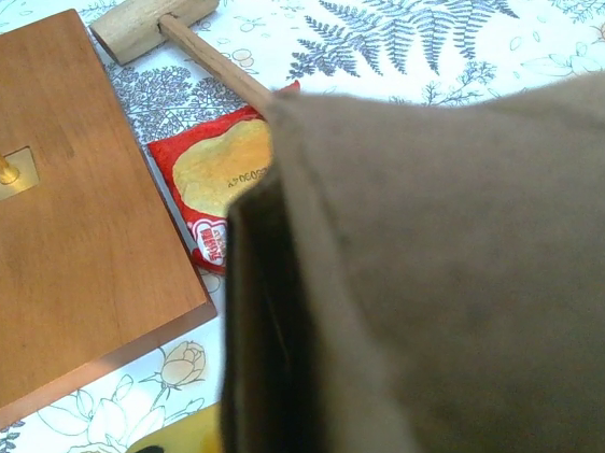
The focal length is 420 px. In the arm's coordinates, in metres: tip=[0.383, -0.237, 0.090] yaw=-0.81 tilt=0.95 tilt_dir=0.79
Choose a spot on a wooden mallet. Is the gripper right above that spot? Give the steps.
Wooden mallet: pixel (155, 11)
Where the gripper would land: (313, 422)
Gap right in the image ~ -0.082 m
Gap up in the image ~ 0.212 m
Image right, in the arm's axes = (cos(yaw), sin(yaw)) = (cos(-0.81), sin(-0.81)) = (0.689, -0.724)
Image up, in the arm's axes = (-sin(yaw), cos(yaw)) = (0.724, 0.689)
Move = gap right * image right + gap up * image up = -0.082 * (0.689, -0.724) + 0.212 * (0.724, 0.689) = (0.097, 0.205) m
Goal = tip + move = (0.383, -0.237) + (0.097, 0.205) = (0.480, -0.032) m
Length of the move = sqrt(0.097**2 + 0.205**2) = 0.227 m
Lined up (within 0.02 m)? 0.227 >= 0.02, so no
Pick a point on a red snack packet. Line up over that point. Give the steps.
Red snack packet: pixel (214, 190)
Where the gripper would land: (313, 422)
Gap right in the image ~ -0.038 m
Gap up in the image ~ 0.088 m
Image right, in the arm's axes = (cos(yaw), sin(yaw)) = (cos(-0.81), sin(-0.81)) = (0.689, -0.724)
Image up, in the arm's axes = (-sin(yaw), cos(yaw)) = (0.724, 0.689)
Move = gap right * image right + gap up * image up = -0.038 * (0.689, -0.724) + 0.088 * (0.724, 0.689) = (0.038, 0.088) m
Goal = tip + move = (0.383, -0.237) + (0.038, 0.088) = (0.421, -0.149) m
Length of the move = sqrt(0.038**2 + 0.088**2) = 0.096 m
Lined up before the move (within 0.02 m)? 0.096 >= 0.02, so no
